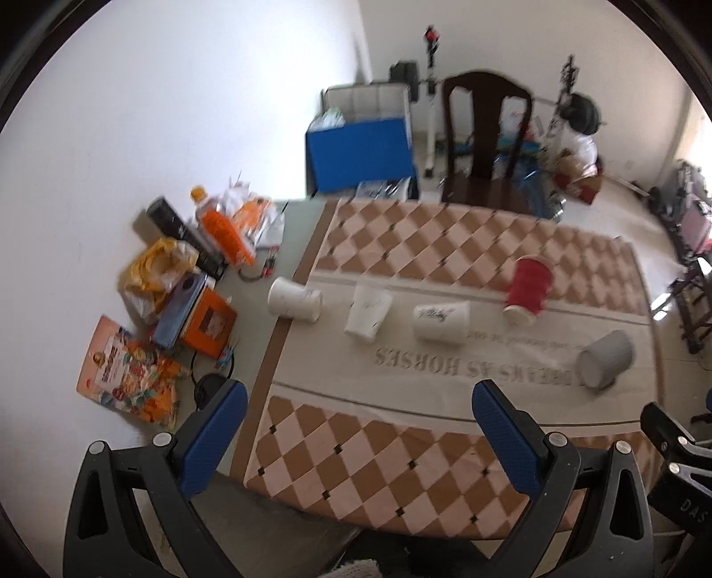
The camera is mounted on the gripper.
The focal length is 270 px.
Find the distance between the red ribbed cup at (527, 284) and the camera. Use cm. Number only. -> 39.4
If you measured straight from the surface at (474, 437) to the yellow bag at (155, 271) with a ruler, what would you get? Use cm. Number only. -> 62.8
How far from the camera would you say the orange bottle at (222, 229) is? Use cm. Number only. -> 48.0
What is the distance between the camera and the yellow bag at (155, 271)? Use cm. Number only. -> 41.9
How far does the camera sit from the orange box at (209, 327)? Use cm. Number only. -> 45.4
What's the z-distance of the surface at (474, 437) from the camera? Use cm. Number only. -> 35.4
